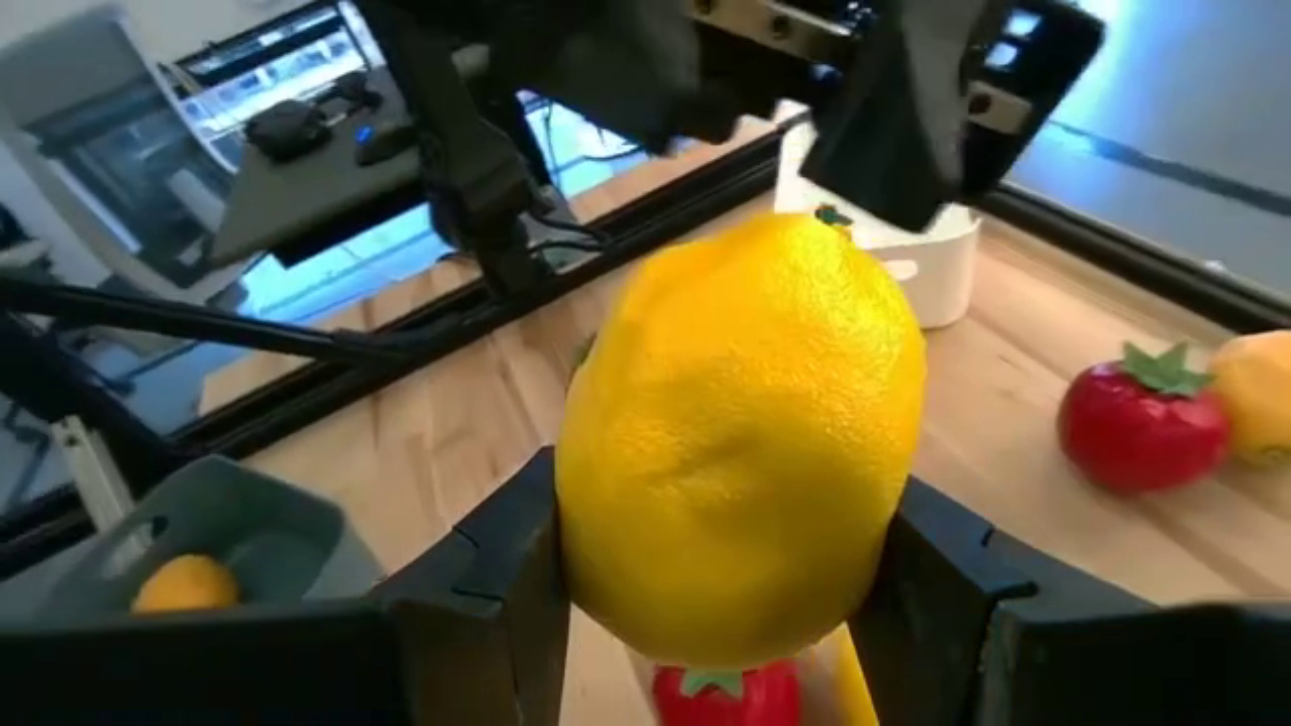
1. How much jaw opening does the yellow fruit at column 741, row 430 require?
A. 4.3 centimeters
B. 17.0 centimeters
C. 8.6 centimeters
A. 4.3 centimeters
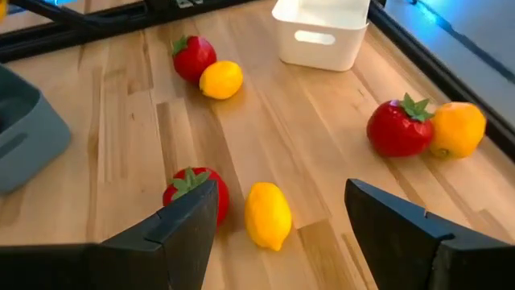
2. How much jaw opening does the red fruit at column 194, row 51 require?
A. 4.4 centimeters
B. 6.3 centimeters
B. 6.3 centimeters
